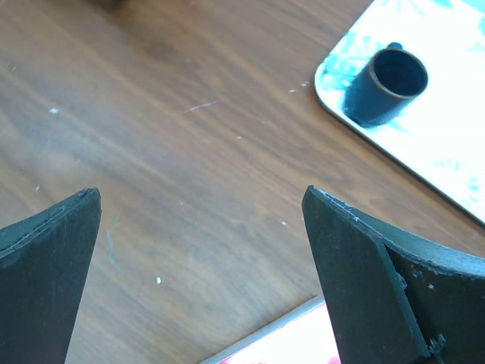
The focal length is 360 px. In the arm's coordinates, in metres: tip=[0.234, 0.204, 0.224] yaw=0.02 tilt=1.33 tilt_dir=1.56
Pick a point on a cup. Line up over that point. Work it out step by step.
Cup: at (393, 77)
Spot straight below the gripper: (175, 268)
Error right in the image ~ 0.232 m
Error up in the image ~ 0.199 m
Image right, in the arm's axes = (cos(yaw), sin(yaw)) = (cos(0.02), sin(0.02)) = (1.000, 0.020)
Image up, in the arm's axes = (-sin(yaw), cos(yaw)) = (-0.020, 1.000)
Move = error right * image right + error up * image up = 0.232 * (1.000, 0.020) + 0.199 * (-0.020, 1.000) = (0.228, 0.204) m
Target = tip + move = (0.234, 0.204) + (0.228, 0.204) = (0.462, 0.408) m
Distance to move = sqrt(0.228**2 + 0.204**2) = 0.306 m
Lined up before moving (within 0.02 m)? 0.306 >= 0.02, so no
